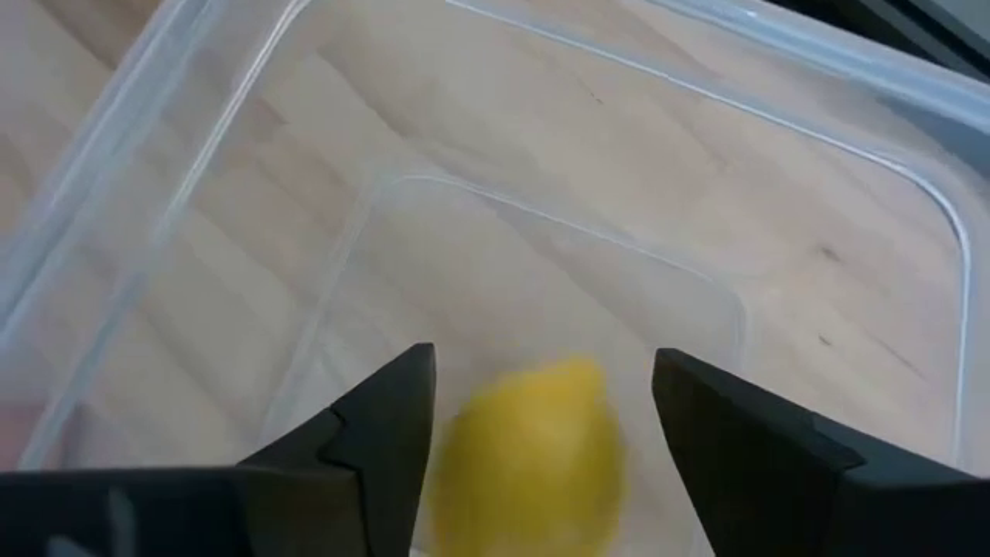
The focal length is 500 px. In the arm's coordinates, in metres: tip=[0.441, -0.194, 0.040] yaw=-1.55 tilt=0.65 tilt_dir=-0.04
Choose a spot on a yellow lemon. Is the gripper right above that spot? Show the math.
Yellow lemon: at (532, 454)
Going straight down, the gripper lands at: (525, 381)
Offset right in the image ≈ 0.002 m
Offset up in the image ≈ -0.018 m
Image right, in the arm's axes = (cos(yaw), sin(yaw)) = (cos(-1.55), sin(-1.55)) = (0.021, -1.000)
Image up, in the arm's axes = (-sin(yaw), cos(yaw)) = (1.000, 0.021)
Move = offset right × image right + offset up × image up = 0.002 × (0.021, -1.000) + (-0.018) × (1.000, 0.021) = (-0.018, -0.002) m
Target = tip + move = (0.441, -0.194) + (-0.018, -0.002) = (0.423, -0.196) m
Distance to move = √((-0.018)² + (-0.002)²) = 0.018 m
Lined up (within 0.02 m)? 0.018 < 0.02, so yes
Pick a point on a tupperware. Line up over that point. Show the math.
Tupperware: at (867, 170)
Going straight down, the gripper lands at: (525, 381)
Offset right in the image ≈ 0.122 m
Offset up in the image ≈ 0.075 m
Image right, in the arm's axes = (cos(yaw), sin(yaw)) = (cos(-1.55), sin(-1.55)) = (0.021, -1.000)
Image up, in the arm's axes = (-sin(yaw), cos(yaw)) = (1.000, 0.021)
Move = offset right × image right + offset up × image up = 0.122 × (0.021, -1.000) + 0.075 × (1.000, 0.021) = (0.078, -0.120) m
Target = tip + move = (0.441, -0.194) + (0.078, -0.120) = (0.519, -0.314) m
Distance to move = √(0.078² + (-0.120)²) = 0.143 m
Already lined up (within 0.02 m)? 0.143 ≥ 0.02, so no
